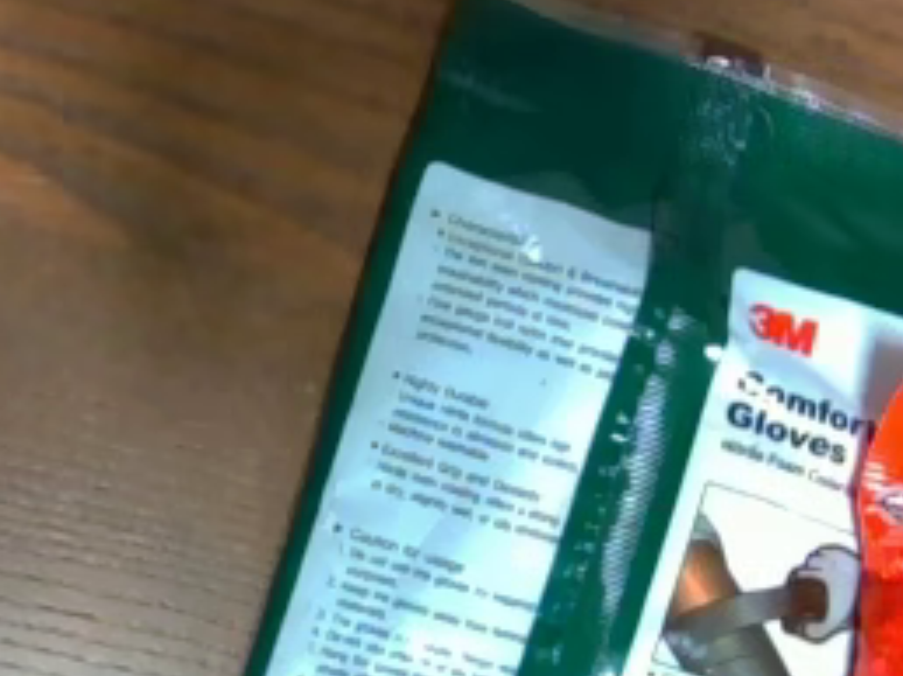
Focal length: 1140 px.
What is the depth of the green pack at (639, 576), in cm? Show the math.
Real size ≈ 11.6 cm
Edge pixels: (309, 469), (845, 644)
Apparent size = √((845 - 309)² + (644 - 469)²) = 564 px
Depth = focal length × real size / apparent size = 1140 × 11.6 / 564 = 23.4 cm
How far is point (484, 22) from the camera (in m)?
0.251
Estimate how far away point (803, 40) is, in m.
0.257
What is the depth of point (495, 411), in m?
0.238
